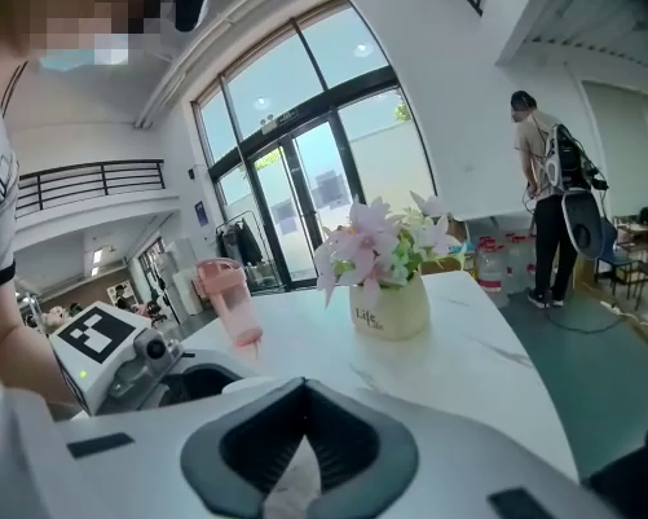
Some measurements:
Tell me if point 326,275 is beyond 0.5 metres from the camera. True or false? false
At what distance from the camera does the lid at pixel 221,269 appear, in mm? It's about 328 millimetres away.
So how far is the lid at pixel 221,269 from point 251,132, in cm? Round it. They're about 337 centimetres apart.
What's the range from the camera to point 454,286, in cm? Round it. Approximately 34 centimetres.
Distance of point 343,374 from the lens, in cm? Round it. Looks like 21 centimetres.
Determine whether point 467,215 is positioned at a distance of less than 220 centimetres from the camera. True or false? true
